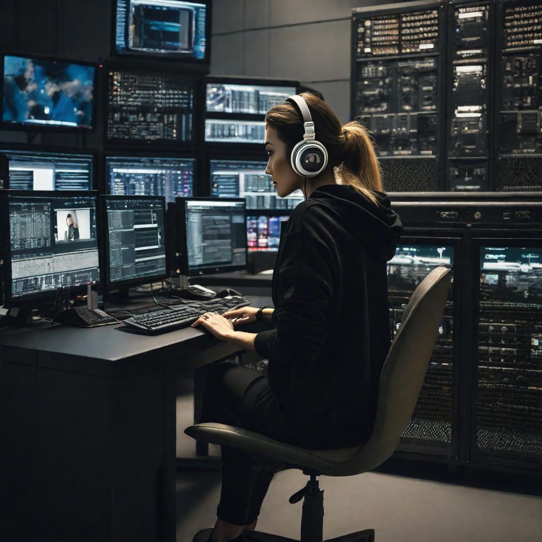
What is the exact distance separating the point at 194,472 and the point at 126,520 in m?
0.98

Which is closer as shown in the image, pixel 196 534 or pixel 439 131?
pixel 196 534

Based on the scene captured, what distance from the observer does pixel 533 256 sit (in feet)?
8.34

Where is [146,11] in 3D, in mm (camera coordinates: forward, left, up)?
(3209, 676, 1411)

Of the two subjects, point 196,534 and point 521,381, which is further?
point 521,381

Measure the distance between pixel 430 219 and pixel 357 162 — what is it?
0.97 meters

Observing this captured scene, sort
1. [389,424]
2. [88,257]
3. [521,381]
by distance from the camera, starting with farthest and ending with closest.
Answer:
[521,381] > [88,257] > [389,424]

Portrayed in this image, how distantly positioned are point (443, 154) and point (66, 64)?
1.93 metres

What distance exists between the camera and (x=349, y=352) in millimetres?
1410

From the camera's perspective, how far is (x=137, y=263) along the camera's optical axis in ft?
7.87

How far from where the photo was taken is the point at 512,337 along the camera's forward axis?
254 centimetres

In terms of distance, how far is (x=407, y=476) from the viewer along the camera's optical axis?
256 cm

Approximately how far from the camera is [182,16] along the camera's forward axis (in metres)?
3.27

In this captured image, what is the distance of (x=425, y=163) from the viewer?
9.11ft

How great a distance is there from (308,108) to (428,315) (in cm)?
64

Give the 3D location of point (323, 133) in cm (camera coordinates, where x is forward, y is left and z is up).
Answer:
(161, -14, 37)

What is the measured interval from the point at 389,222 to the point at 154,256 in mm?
1261

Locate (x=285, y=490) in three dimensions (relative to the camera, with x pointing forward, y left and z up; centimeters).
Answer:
(238, -6, -89)

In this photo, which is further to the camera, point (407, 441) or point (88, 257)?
point (407, 441)

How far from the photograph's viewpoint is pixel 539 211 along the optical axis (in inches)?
93.4

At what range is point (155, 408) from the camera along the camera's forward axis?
5.50 ft

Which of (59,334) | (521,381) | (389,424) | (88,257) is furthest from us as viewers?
(521,381)

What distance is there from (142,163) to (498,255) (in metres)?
1.88
